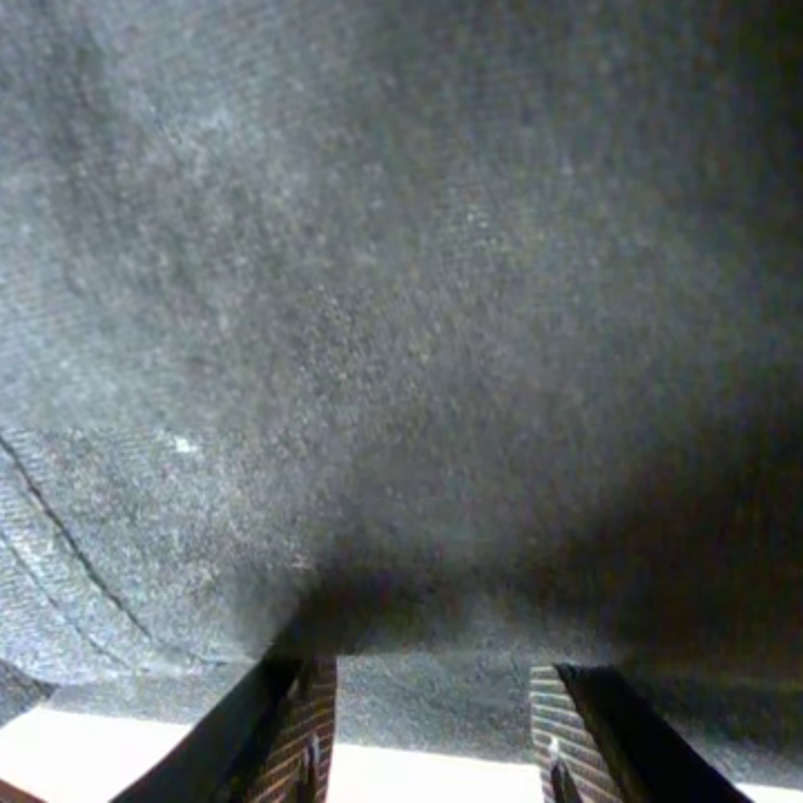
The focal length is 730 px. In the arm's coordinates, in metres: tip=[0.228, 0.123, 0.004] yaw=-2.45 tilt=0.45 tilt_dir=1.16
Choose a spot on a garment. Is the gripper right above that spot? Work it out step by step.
Garment: pixel (449, 342)
Spot straight below the gripper: (445, 631)
Gap right in the image: about -0.003 m
Gap up in the image: about 0.042 m
Image right, in the arm's axes = (cos(yaw), sin(yaw)) = (cos(-2.45), sin(-2.45)) = (-0.770, -0.638)
Image up, in the arm's axes = (-sin(yaw), cos(yaw)) = (0.638, -0.770)
Move = gap right * image right + gap up * image up = -0.003 * (-0.770, -0.638) + 0.042 * (0.638, -0.770) = (0.029, -0.030) m
New position = tip + move = (0.228, 0.123) + (0.029, -0.030) = (0.257, 0.093) m
Distance to move = sqrt(0.029^2 + (-0.030)^2) = 0.042 m
Lined up (within 0.02 m)? 0.042 >= 0.02, so no
